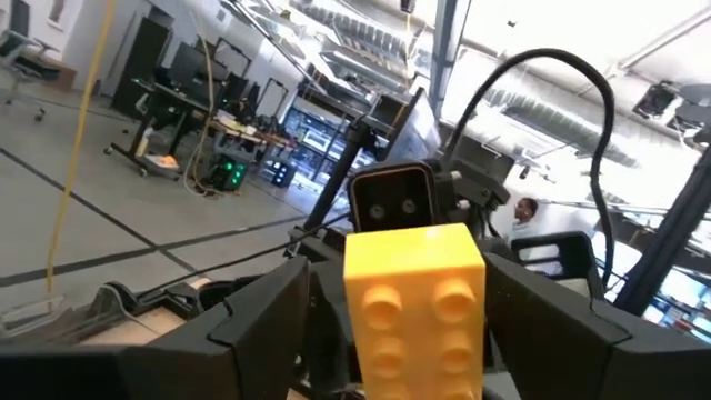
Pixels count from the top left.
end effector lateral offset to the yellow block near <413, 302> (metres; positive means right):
0.004
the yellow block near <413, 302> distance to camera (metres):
0.090
